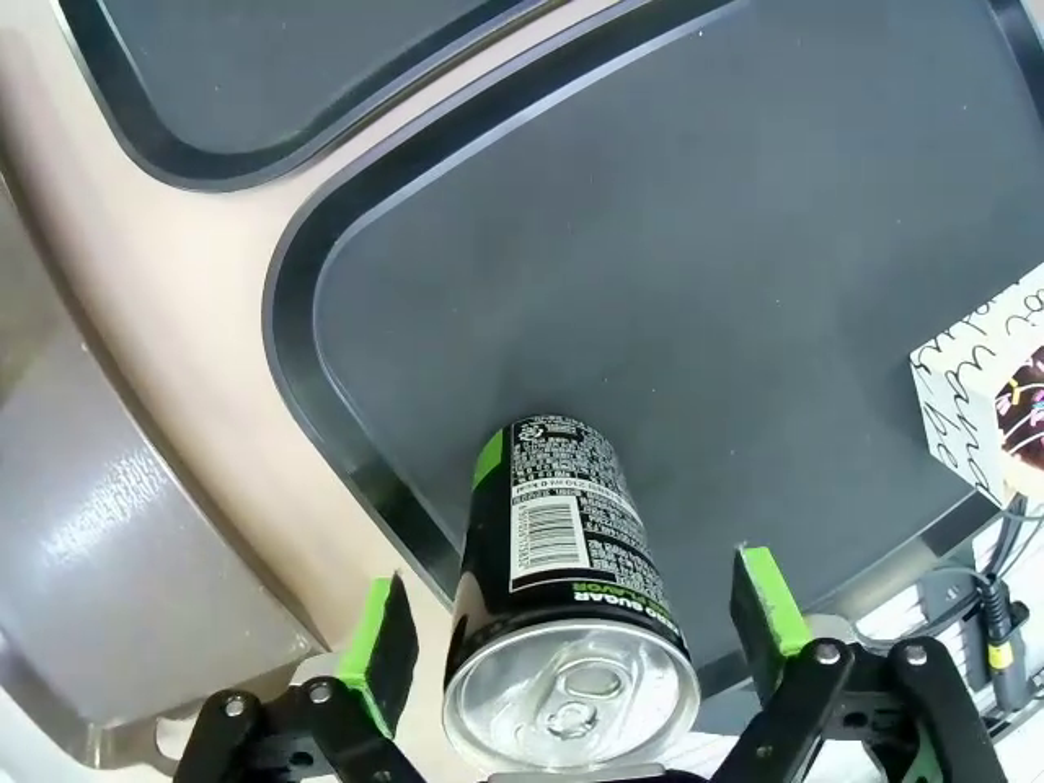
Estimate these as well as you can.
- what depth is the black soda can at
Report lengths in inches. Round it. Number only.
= 4
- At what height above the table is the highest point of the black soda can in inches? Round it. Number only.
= 4
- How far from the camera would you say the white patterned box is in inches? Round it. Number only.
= 7
